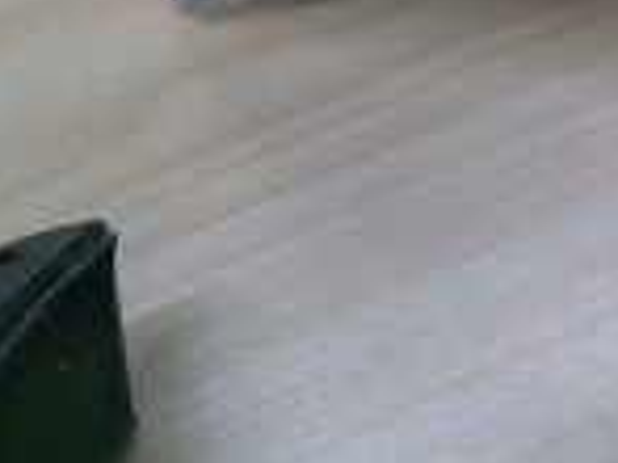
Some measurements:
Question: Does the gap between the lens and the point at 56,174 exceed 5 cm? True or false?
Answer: True.

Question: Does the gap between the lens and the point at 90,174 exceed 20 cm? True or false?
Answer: False.

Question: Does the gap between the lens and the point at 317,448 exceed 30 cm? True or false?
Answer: False.

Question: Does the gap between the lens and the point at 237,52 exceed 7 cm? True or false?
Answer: True.

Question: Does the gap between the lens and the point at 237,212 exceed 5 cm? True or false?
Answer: True.

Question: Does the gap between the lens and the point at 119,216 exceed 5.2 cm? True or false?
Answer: True.

